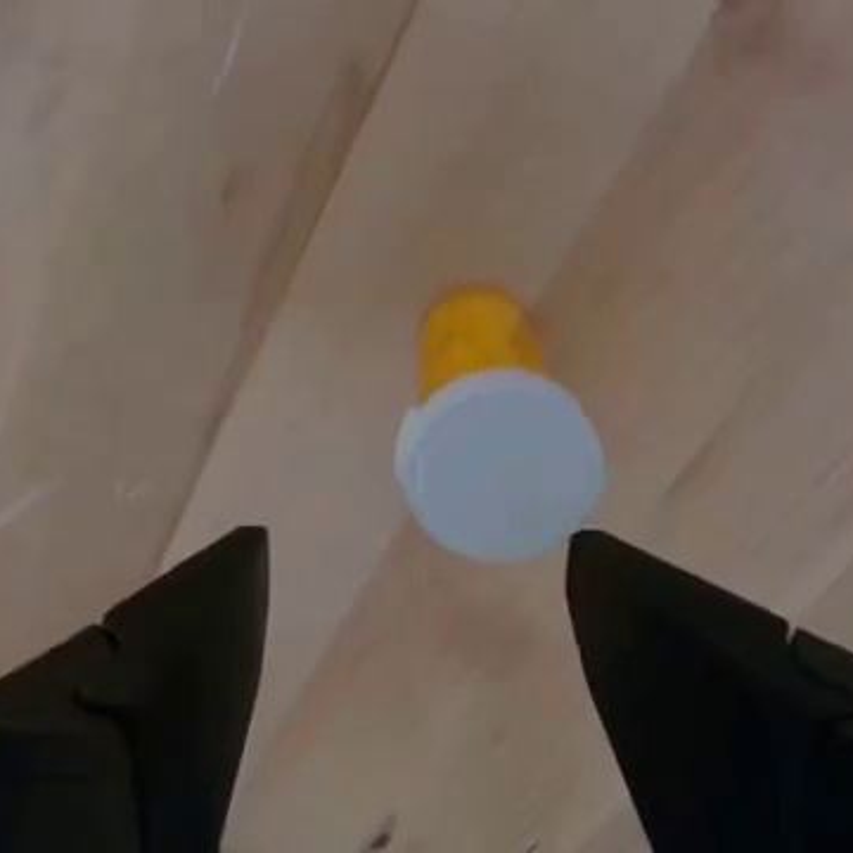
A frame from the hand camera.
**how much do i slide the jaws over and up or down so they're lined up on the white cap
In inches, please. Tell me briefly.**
0.5 inches right and 0.2 inches up to line up with the white cap.

